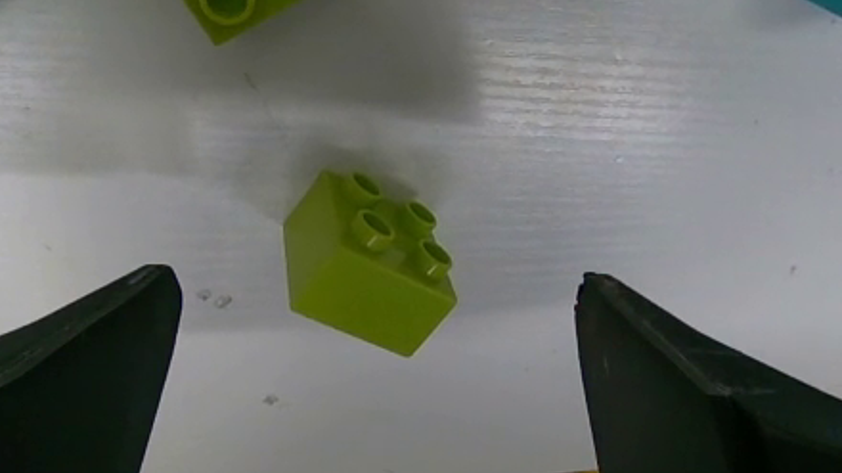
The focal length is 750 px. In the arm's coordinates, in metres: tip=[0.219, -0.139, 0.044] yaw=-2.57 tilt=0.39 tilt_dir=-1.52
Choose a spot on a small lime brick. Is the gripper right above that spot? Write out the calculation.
Small lime brick: at (370, 267)
Where the gripper would land: (363, 269)
Gap right in the picture ≈ 0.001 m
Gap up in the picture ≈ 0.000 m
Picture right, in the arm's axes = (cos(yaw), sin(yaw)) = (cos(-2.57), sin(-2.57)) = (-0.841, -0.541)
Picture up, in the arm's axes = (-sin(yaw), cos(yaw)) = (0.541, -0.841)
Move = gap right × picture right + gap up × picture up = 0.001 × (-0.841, -0.541) + 0.000 × (0.541, -0.841) = (-0.001, -0.001) m
Goal = tip + move = (0.219, -0.139) + (-0.001, -0.001) = (0.218, -0.140) m
Length of the move = √((-0.001)² + (-0.001)²) = 0.001 m
Lined up (within 0.02 m)? 0.001 < 0.02, so yes
